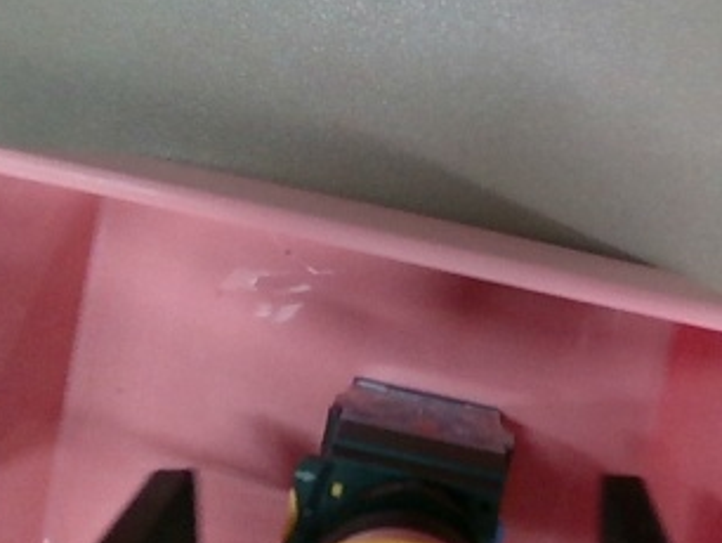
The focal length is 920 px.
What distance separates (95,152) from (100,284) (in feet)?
0.09

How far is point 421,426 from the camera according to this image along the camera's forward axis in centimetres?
17.6

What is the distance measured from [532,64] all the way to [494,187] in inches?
1.08

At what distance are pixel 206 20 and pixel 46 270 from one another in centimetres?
6.0

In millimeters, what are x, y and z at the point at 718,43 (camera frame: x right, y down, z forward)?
(76, -48, 185)

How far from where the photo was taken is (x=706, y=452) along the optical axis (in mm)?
178

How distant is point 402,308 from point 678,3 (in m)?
0.09

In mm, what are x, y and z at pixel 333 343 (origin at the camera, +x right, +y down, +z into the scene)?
(-5, 15, 205)

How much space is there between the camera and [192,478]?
0.16 metres

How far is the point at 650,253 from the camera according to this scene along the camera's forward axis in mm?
195

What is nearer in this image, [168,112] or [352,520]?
[352,520]

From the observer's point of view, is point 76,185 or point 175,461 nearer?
point 76,185

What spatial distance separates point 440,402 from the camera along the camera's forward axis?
0.656 ft

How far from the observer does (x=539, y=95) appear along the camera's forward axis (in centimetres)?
19.0

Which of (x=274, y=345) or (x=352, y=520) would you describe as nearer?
(x=352, y=520)

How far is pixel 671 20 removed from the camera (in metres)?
0.18

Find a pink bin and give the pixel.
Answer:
(343, 216)

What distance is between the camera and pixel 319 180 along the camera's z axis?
19.9 cm
